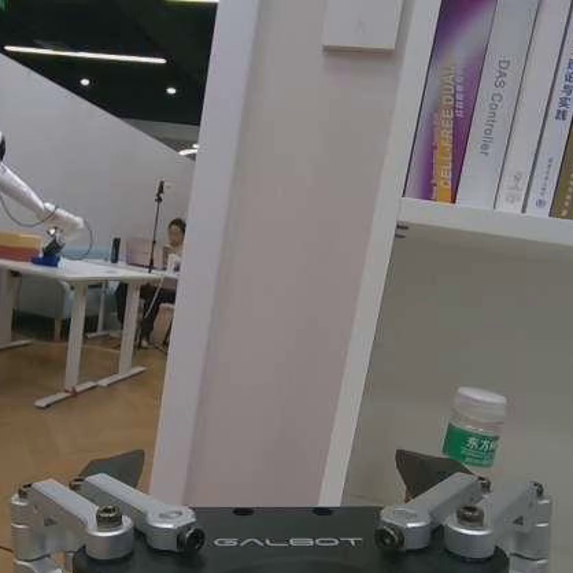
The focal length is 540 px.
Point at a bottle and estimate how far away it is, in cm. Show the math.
Location: (474, 428)
Opposite edges: (450, 421), (499, 433)
Size in pixels = √((499 - 450)² + (433 - 421)²) = 50 px
Real size ≈ 3.8 cm
Depth = focal length · real size / size in pixels = 540 · 3.8 / 50 = 41.0 cm
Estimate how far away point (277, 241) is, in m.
0.682
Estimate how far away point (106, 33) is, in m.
6.002
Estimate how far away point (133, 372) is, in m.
3.846
